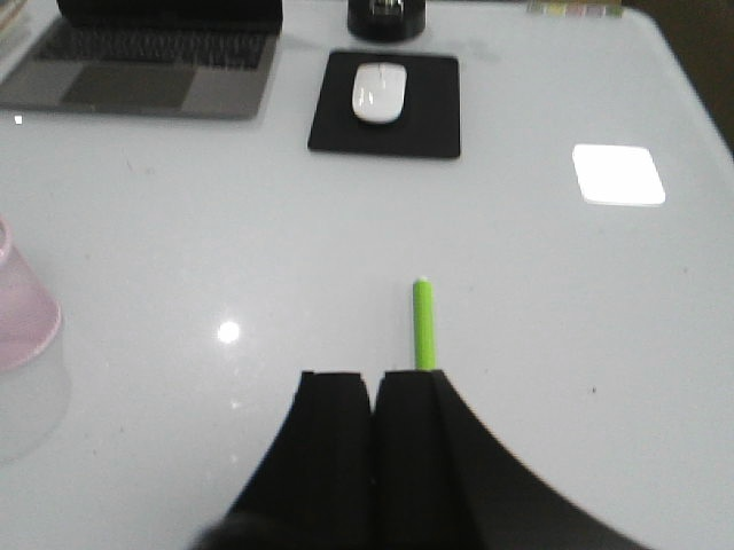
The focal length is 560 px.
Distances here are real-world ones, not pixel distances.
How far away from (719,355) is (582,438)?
0.465 feet

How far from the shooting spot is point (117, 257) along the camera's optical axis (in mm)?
500

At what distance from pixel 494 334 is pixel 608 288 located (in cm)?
11.4

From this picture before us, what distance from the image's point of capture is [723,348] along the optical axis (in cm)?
45.2

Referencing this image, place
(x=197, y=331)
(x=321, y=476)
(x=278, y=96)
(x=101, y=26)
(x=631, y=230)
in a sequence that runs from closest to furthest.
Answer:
(x=321, y=476)
(x=197, y=331)
(x=631, y=230)
(x=278, y=96)
(x=101, y=26)

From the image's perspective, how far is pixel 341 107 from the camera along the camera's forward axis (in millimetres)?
633

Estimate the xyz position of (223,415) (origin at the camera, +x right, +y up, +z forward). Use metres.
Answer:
(-0.102, -0.112, 0.411)

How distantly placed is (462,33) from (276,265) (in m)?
0.440

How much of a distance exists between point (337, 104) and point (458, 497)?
0.595 m

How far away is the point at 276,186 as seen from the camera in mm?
558

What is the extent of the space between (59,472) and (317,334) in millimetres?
201

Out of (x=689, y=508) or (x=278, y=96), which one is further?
(x=278, y=96)

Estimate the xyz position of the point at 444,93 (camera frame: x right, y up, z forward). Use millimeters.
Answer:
(93, 195, 654)

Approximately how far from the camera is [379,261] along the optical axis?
50.1 centimetres

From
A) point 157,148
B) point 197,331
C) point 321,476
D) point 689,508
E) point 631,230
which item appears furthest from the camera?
point 157,148

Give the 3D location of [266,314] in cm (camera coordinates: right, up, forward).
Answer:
(-8.0, -4.4, 46.5)

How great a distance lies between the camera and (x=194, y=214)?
533mm

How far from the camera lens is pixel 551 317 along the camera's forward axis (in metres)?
0.468

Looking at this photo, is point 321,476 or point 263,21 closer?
point 321,476

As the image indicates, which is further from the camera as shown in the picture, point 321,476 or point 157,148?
point 157,148

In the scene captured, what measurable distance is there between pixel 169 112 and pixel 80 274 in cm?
21.5

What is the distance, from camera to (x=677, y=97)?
2.156ft

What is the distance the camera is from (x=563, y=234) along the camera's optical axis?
525mm
